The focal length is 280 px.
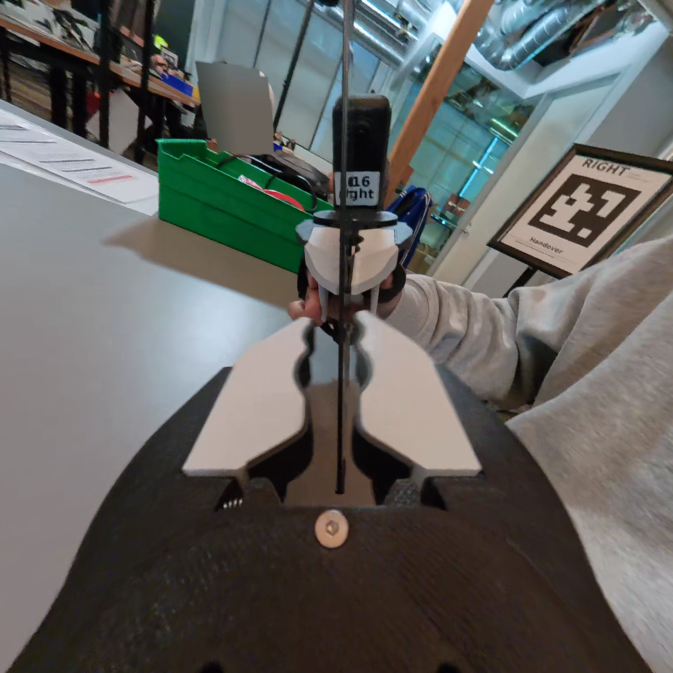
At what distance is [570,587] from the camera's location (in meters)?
0.046

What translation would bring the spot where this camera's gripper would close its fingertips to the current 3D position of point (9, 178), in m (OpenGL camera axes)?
(-0.385, 0.177, -0.190)

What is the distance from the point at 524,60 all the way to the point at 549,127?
70.5cm

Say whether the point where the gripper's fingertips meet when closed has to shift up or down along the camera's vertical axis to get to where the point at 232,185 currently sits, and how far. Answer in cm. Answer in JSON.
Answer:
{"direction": "up", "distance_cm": 20.3}

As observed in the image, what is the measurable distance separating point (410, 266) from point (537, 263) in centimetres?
394.0

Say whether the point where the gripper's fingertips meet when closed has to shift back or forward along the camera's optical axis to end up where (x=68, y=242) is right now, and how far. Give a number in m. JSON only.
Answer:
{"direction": "forward", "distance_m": 0.146}

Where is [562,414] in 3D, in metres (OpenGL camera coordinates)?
(0.212, -0.073, -0.266)

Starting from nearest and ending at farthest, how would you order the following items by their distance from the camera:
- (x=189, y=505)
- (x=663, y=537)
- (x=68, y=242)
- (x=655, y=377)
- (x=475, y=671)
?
1. (x=475, y=671)
2. (x=189, y=505)
3. (x=663, y=537)
4. (x=655, y=377)
5. (x=68, y=242)

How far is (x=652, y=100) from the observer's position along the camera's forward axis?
2.122 m

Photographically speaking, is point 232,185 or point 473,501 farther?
point 232,185

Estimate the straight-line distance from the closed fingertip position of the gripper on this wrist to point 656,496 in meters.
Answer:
0.264

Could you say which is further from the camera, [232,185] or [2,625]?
[232,185]

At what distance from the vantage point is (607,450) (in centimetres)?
23.3

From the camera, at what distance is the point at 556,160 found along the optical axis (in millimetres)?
2675

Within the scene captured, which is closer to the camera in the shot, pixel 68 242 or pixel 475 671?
pixel 475 671

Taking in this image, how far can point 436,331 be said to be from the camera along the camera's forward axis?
36.6 centimetres

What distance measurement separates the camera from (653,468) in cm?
20.7

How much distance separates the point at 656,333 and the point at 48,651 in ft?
1.210

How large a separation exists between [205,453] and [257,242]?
437mm

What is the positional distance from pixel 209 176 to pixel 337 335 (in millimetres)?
311

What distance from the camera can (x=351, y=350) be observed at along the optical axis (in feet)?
1.198

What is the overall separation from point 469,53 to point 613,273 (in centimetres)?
433.1

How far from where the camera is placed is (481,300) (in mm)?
400

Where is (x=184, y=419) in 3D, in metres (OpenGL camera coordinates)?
(-0.041, -0.022, -0.075)

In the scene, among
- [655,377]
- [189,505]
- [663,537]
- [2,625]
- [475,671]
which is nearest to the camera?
[475,671]

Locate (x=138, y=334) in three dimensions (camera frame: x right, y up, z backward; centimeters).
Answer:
(-16.6, 0.2, -23.7)

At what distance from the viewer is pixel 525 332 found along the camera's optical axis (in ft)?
1.196
